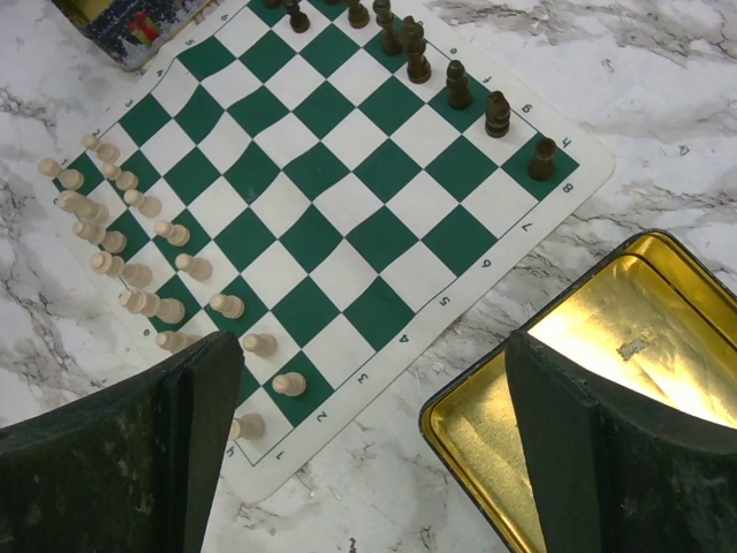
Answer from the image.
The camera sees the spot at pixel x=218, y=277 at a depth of 15 inches.
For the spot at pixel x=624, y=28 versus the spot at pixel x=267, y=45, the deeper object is the spot at pixel x=267, y=45.
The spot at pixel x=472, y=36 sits 15 inches from the camera.
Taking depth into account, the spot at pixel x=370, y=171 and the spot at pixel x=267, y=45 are 6 inches apart.
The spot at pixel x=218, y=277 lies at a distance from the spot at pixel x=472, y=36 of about 10 inches.
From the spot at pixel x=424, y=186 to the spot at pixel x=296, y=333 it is 5 inches.
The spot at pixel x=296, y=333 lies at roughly 14 inches from the camera.
